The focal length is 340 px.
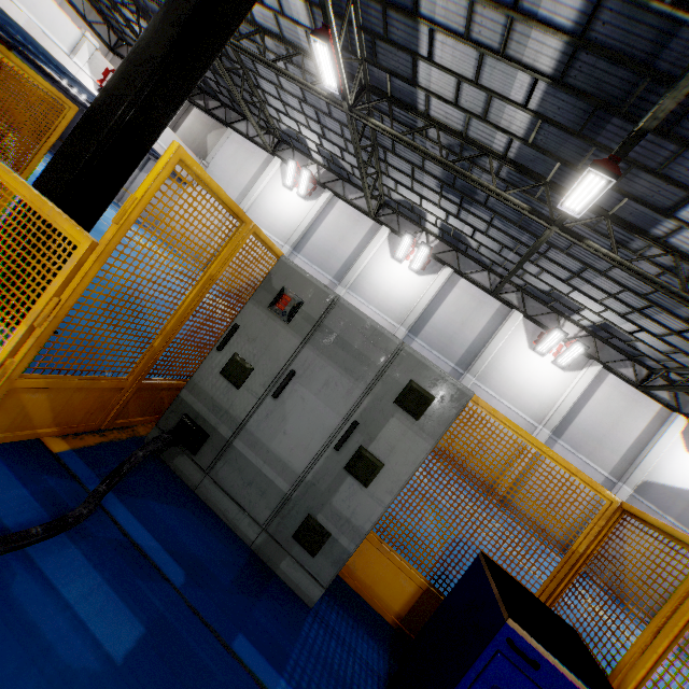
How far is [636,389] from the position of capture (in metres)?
15.6

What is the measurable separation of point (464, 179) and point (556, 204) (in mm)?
2977

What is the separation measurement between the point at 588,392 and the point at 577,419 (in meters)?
1.35

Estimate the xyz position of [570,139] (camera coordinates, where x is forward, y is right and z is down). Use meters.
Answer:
(8.51, 5.57, -5.06)

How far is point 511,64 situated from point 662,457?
16.9 meters

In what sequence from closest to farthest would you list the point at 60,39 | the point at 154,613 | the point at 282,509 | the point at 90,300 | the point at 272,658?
the point at 154,613
the point at 272,658
the point at 282,509
the point at 90,300
the point at 60,39

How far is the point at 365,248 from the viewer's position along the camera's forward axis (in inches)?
732

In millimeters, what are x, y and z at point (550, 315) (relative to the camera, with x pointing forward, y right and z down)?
(16703, 9996, -1383)

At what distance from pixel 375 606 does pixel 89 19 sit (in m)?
34.4

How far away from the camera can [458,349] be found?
17.3m

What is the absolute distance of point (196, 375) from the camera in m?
3.21

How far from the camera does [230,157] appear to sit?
829 inches

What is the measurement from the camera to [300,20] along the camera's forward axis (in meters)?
11.0

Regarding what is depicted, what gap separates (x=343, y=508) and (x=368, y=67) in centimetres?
1291

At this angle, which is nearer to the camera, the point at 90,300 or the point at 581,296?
the point at 90,300

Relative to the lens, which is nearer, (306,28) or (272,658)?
(272,658)

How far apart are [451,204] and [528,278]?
5.03 m

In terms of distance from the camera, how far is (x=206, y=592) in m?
2.31

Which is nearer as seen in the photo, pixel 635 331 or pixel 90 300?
pixel 90 300

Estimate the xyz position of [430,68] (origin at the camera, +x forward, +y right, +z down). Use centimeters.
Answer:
(938, 233, -752)

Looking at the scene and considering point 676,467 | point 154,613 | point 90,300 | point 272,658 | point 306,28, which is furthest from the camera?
point 676,467

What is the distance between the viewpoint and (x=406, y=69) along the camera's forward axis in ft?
32.6

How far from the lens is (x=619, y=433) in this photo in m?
15.5
